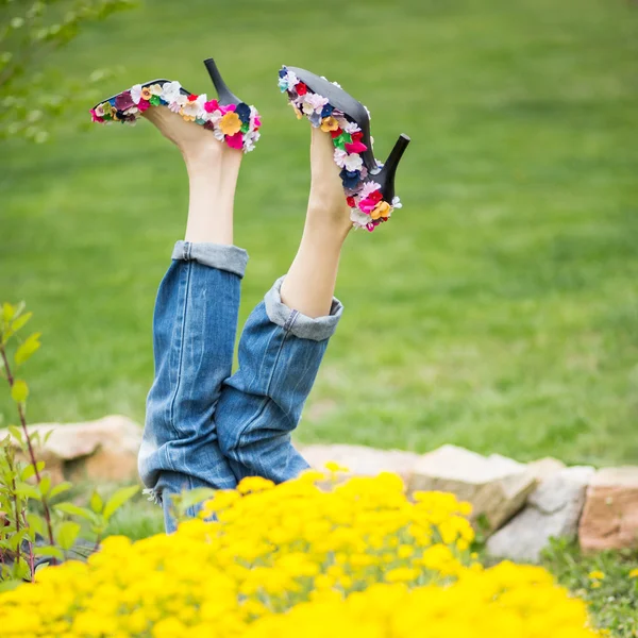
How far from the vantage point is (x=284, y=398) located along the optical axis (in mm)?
4082

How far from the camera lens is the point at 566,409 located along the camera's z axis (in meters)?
8.00

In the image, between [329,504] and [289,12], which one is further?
[289,12]

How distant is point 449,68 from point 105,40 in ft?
20.2

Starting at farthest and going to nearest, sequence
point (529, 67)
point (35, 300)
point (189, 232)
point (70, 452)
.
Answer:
point (529, 67)
point (35, 300)
point (70, 452)
point (189, 232)

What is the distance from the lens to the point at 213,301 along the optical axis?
13.8 ft

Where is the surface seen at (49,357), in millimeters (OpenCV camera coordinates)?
(-1510, 217, 10383)

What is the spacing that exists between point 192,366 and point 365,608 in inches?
84.1

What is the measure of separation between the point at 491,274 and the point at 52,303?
2.84 meters

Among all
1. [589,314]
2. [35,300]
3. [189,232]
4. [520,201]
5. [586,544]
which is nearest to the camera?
[189,232]

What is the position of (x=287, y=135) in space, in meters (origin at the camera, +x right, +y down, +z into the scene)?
(-0.33, -1.90, 19.22)

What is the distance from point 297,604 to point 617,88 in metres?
18.3

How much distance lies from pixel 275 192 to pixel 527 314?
19.9 feet

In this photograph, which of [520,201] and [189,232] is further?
[520,201]

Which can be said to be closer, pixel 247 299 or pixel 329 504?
pixel 329 504

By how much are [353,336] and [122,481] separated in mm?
3981

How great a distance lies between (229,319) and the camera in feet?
13.9

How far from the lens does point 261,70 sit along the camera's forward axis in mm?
22984

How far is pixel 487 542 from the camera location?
18.8ft

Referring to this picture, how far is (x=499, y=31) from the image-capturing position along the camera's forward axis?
25.2 meters

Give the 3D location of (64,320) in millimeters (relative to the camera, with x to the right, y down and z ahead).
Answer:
(-1568, 10, 11414)

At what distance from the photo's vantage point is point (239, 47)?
2531cm

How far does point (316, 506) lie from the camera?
9.00 ft
